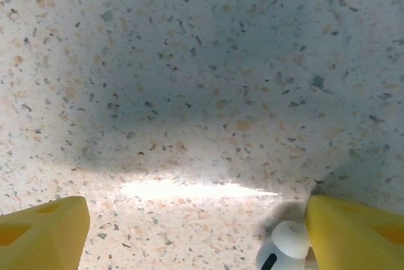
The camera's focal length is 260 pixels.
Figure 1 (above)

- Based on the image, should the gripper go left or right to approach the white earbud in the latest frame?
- Right.
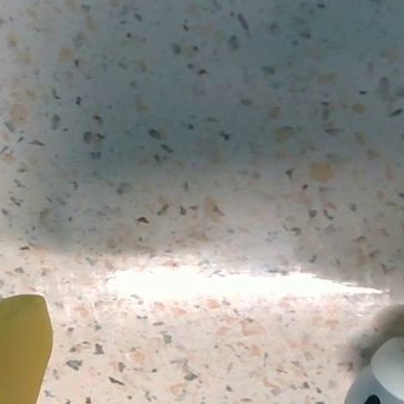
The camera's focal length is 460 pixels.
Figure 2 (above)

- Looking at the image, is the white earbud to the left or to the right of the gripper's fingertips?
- Right.
